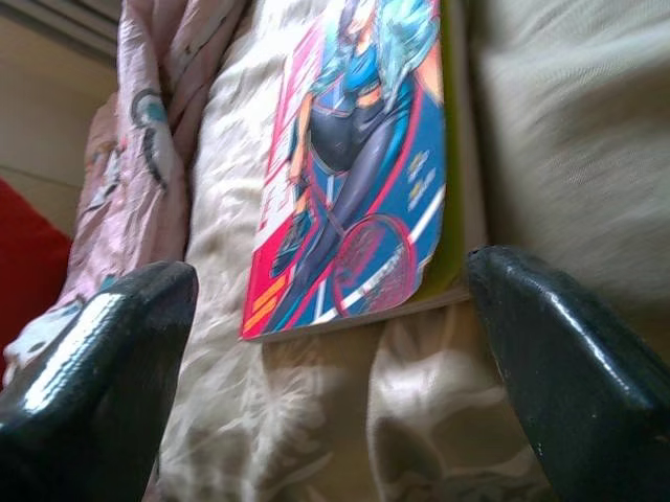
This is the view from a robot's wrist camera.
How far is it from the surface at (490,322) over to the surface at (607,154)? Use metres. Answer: 0.05 metres
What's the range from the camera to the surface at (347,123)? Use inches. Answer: 8 inches
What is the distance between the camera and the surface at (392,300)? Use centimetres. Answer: 14 centimetres
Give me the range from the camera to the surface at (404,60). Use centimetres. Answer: 17 centimetres
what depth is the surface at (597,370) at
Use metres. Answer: 0.06 metres
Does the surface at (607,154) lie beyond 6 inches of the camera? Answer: no
